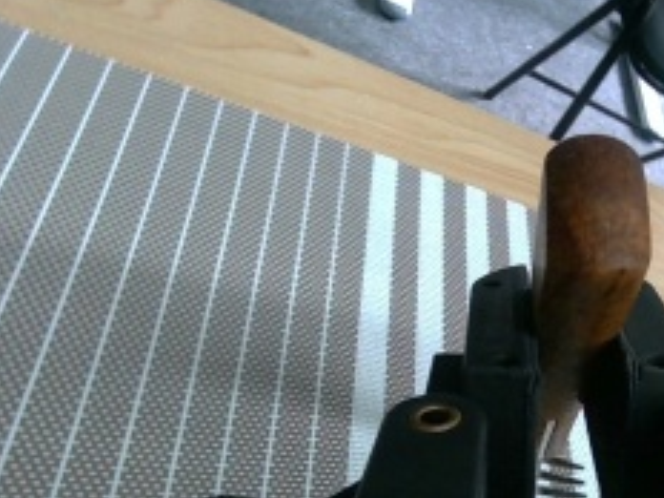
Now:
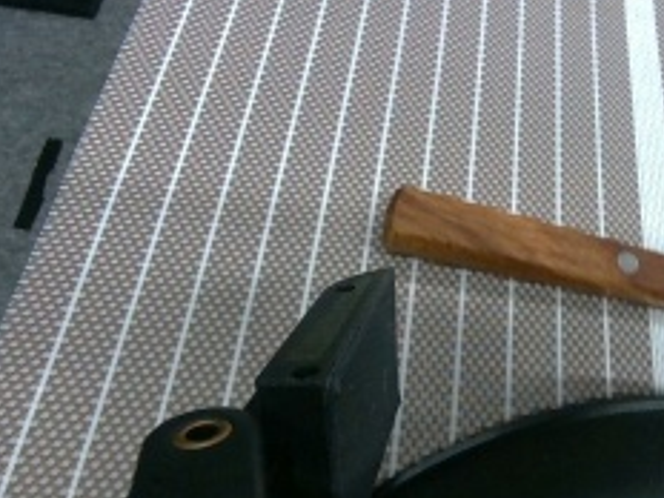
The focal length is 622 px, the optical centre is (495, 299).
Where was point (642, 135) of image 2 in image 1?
[368, 294]
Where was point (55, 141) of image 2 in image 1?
out of view
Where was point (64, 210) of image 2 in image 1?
out of view
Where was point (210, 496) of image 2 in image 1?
on the gripper
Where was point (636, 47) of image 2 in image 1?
[376, 213]
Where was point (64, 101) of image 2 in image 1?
out of view
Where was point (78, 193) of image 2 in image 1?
out of view
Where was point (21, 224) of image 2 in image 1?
out of view
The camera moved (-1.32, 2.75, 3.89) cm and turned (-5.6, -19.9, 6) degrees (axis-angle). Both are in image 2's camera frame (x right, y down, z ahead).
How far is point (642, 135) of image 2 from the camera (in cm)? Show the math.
Match in image 1: (368, 294)
Lens distortion: small
Without the rotation = (368, 294) rotated by (5.6, 19.9, -6) degrees = (583, 235)
Parallax in y = 235 - 135 = 100 px
Pixels from centre = 235 - 299 = -64 px
Depth = (focal length · move down - pixels from centre · move ahead) / parallax = (622 · 2.75 - (-64) · 3.89) / 100 = (1710.5 - (-248.96)) / 100 = 1959.46 / 100 = 19.6 cm
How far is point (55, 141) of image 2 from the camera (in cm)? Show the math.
Match in image 1: out of view, so can't triangulate
Estimated depth ≈ 84.9 cm
